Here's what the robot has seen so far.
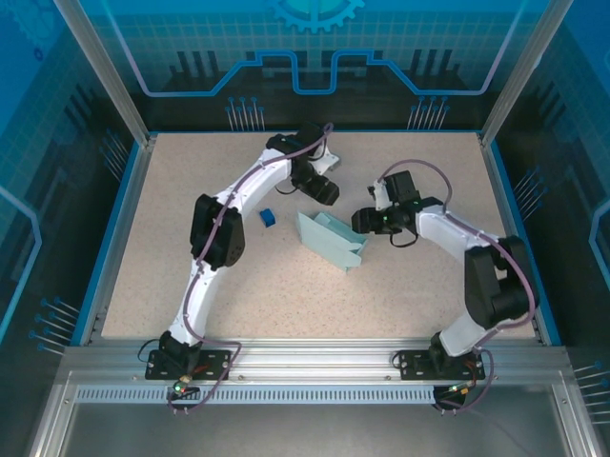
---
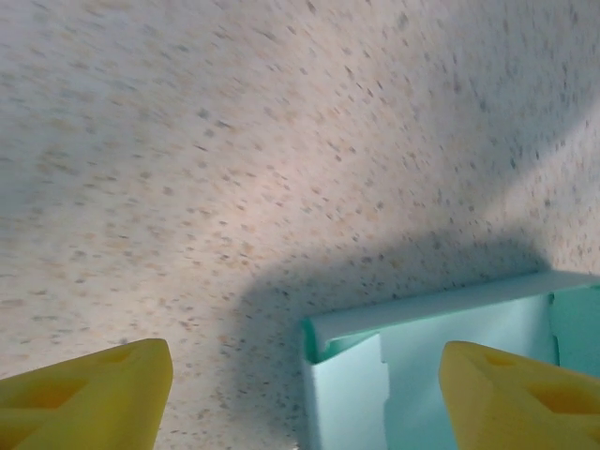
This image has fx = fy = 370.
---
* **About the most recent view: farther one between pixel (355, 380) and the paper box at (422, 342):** the paper box at (422, 342)
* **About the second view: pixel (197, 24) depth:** 16.2 cm
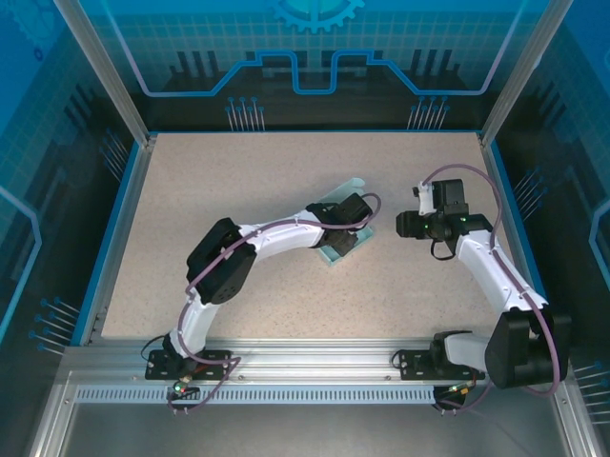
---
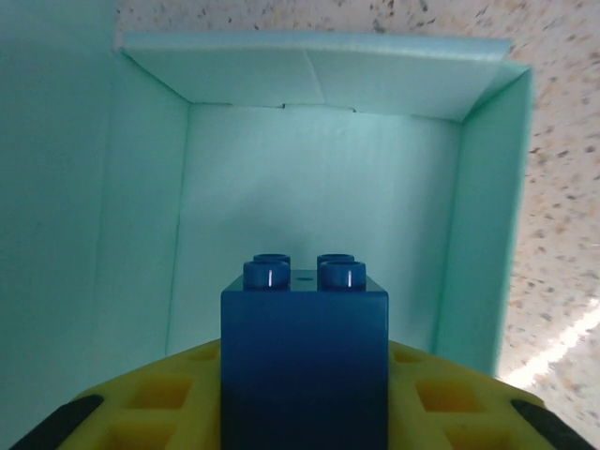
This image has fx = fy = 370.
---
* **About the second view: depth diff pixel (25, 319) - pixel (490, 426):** 8.8 cm
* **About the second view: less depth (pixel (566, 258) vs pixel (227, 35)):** pixel (227, 35)
